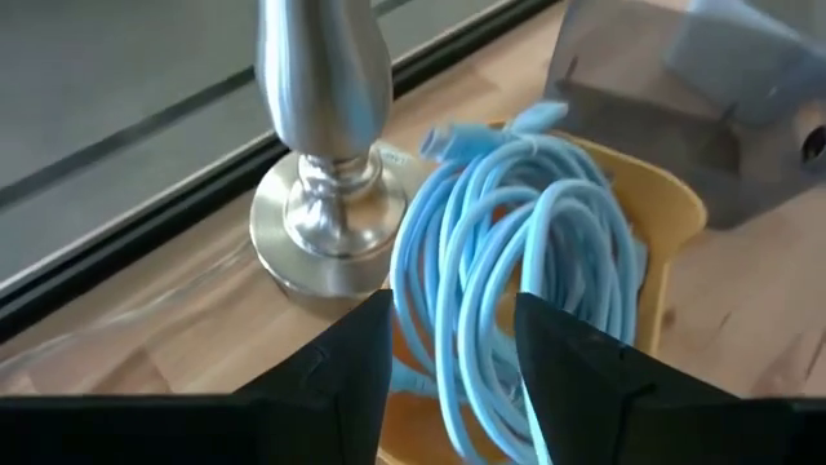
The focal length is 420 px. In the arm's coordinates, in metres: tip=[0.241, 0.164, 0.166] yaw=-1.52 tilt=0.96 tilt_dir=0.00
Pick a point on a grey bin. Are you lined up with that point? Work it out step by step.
Grey bin: pixel (689, 78)
Spot straight below the gripper: (415, 428)
Offset right in the picture: about 0.264 m
Offset up in the picture: about 0.309 m
Picture right, in the arm's axes = (cos(yaw), sin(yaw)) = (cos(-1.52), sin(-1.52)) = (0.051, -0.999)
Picture up, in the arm's axes = (-sin(yaw), cos(yaw)) = (0.999, 0.051)
Move = offset right * picture right + offset up * picture up = 0.264 * (0.051, -0.999) + 0.309 * (0.999, 0.051) = (0.322, -0.248) m
Target = tip + move = (0.241, 0.164) + (0.322, -0.248) = (0.563, -0.084) m
Distance to move = sqrt(0.322^2 + (-0.248)^2) = 0.406 m
Lined up (within 0.02 m)? 0.406 >= 0.02, so no
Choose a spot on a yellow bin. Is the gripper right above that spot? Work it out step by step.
Yellow bin: pixel (661, 204)
Spot straight below the gripper: (415, 428)
Offset right in the picture: about 0.144 m
Offset up in the picture: about 0.112 m
Picture right, in the arm's axes = (cos(yaw), sin(yaw)) = (cos(-1.52), sin(-1.52)) = (0.051, -0.999)
Picture up, in the arm's axes = (-sin(yaw), cos(yaw)) = (0.999, 0.051)
Move = offset right * picture right + offset up * picture up = 0.144 * (0.051, -0.999) + 0.112 * (0.999, 0.051) = (0.119, -0.138) m
Target = tip + move = (0.241, 0.164) + (0.119, -0.138) = (0.360, 0.026) m
Distance to move = sqrt(0.119^2 + (-0.138)^2) = 0.182 m
Lined up (within 0.02 m)? 0.182 >= 0.02, so no
